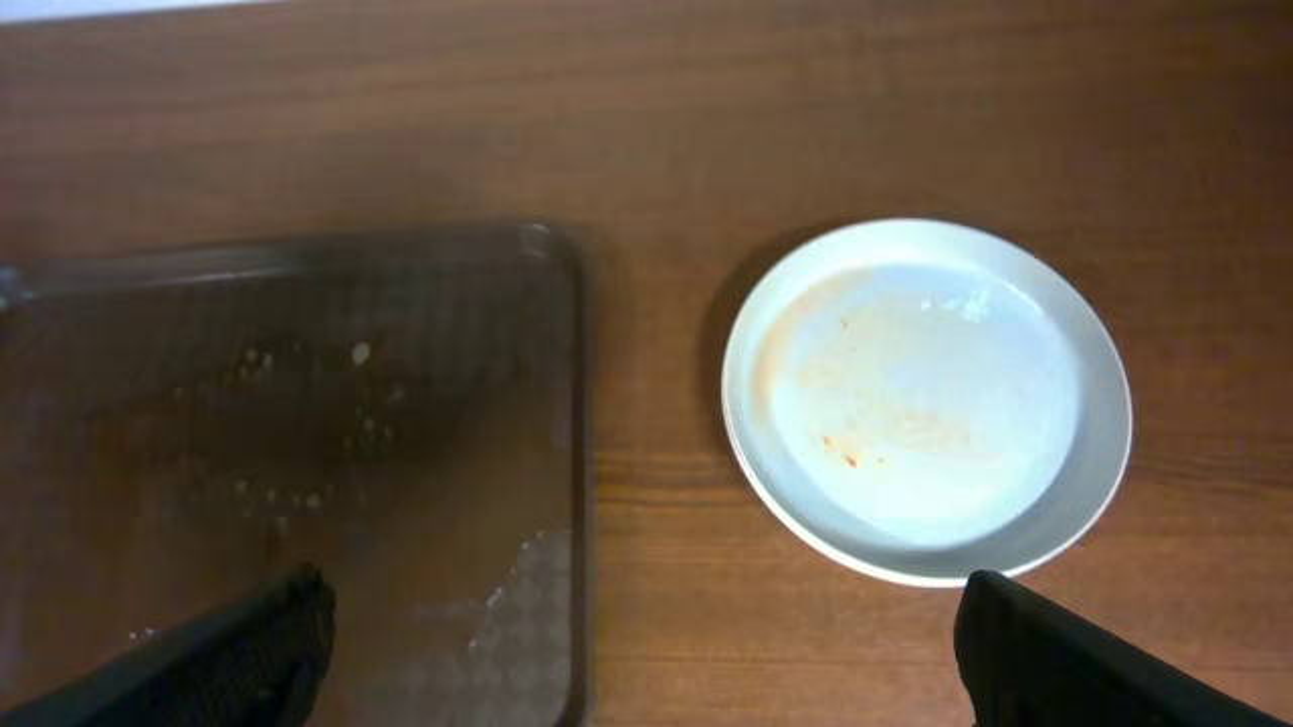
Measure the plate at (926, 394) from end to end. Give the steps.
Physical size ≈ 19.2 cm
Endpoints: (722, 403), (1130, 403)
Size in the image = 1130 - 722 = 408 px
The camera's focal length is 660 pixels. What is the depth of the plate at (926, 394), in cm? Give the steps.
Depth = focal length · physical size / size in the image = 660 · 19.2 / 408 = 31.1 cm
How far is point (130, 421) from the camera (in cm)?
37.5
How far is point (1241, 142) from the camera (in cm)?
39.4
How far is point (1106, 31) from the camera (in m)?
0.443
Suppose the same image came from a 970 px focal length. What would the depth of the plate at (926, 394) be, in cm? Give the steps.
Depth = focal length · physical size / size in the image = 970 · 19.2 / 408 = 45.6 cm
